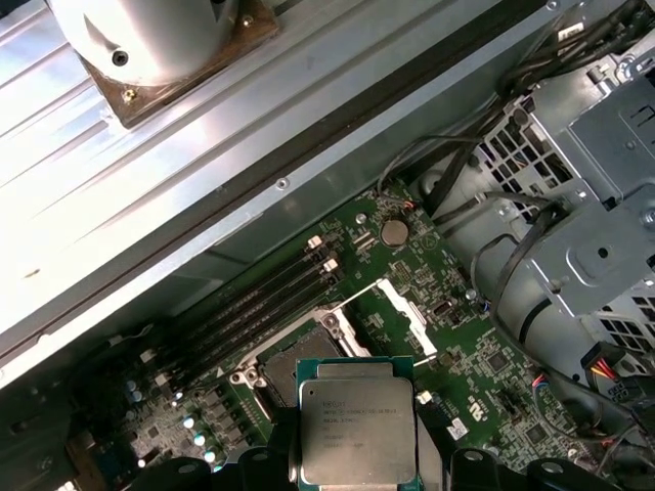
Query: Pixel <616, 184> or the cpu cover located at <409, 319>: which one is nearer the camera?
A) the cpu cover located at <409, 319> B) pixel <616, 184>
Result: B
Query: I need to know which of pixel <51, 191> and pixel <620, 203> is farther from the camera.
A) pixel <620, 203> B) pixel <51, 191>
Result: B
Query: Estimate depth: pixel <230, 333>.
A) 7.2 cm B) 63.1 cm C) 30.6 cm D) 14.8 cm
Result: C
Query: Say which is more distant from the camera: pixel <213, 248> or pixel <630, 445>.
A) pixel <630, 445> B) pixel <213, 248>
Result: A
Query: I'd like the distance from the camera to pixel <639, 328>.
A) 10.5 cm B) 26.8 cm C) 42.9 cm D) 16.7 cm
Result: B
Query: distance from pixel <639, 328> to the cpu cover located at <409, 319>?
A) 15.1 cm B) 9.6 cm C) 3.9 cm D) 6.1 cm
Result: A
